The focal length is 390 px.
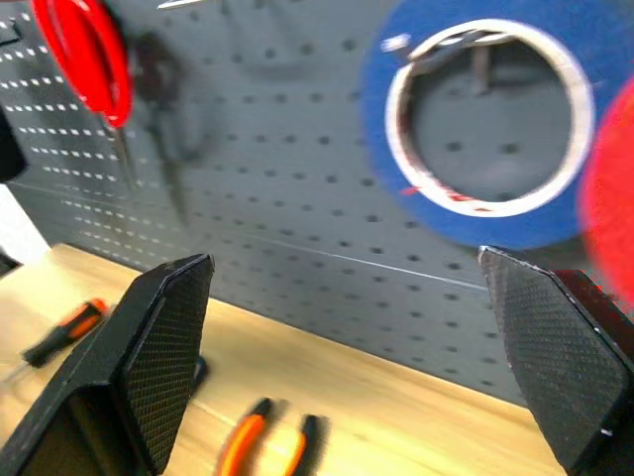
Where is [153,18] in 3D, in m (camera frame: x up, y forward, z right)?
(0.136, 0.241, -0.098)

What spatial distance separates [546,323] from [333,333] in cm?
26.9

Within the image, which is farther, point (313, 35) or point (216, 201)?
point (216, 201)

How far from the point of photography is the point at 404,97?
18.0 centimetres

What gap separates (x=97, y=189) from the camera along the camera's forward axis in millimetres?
425

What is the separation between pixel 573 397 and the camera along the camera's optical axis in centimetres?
6.8

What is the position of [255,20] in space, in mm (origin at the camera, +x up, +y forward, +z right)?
(115, 205, -30)

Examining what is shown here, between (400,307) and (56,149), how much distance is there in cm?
41.0

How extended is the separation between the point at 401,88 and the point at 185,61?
0.148m

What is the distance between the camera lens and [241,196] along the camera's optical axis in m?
0.295

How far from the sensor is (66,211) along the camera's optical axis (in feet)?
1.710

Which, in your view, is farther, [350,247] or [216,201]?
[216,201]

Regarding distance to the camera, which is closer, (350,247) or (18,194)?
(350,247)

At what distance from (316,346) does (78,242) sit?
422 mm

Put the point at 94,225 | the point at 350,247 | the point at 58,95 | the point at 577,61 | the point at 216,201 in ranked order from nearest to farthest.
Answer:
1. the point at 577,61
2. the point at 350,247
3. the point at 216,201
4. the point at 58,95
5. the point at 94,225

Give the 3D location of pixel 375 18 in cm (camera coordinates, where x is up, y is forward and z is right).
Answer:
(9.8, 17.3, 2.9)

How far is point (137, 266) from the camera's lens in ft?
1.613

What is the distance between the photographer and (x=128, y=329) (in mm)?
65

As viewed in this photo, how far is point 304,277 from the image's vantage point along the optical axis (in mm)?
312

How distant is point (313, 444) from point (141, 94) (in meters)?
0.280

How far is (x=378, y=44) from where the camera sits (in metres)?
0.168

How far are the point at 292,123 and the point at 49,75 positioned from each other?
29.3 centimetres

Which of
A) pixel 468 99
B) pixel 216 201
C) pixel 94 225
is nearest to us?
pixel 468 99
